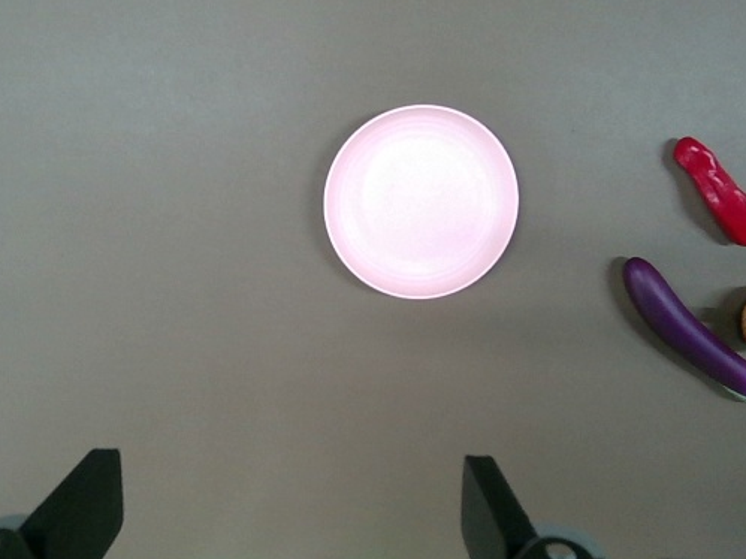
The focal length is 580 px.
1. With columns numbered from the left edge, is the column shift that would bring the long glossy purple eggplant to the centre positive or negative? Format: JSON
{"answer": "negative"}
2. Measuring sideways from the long glossy purple eggplant, which edge of the frame, right or left, could a ruler reach only in the longest distance? Format: JSON
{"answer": "left"}
